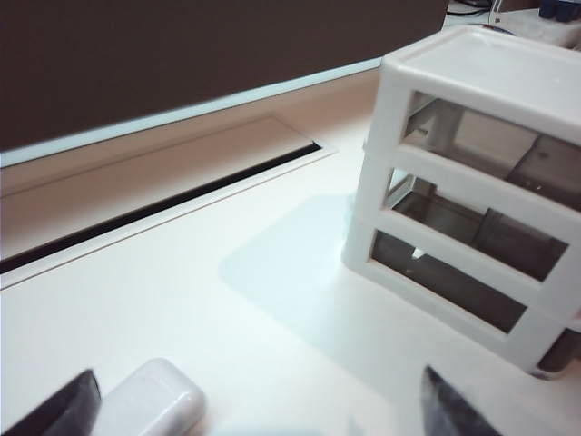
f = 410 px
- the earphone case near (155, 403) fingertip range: 5.5 in
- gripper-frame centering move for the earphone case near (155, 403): left by 2.5 in and down by 4.0 in
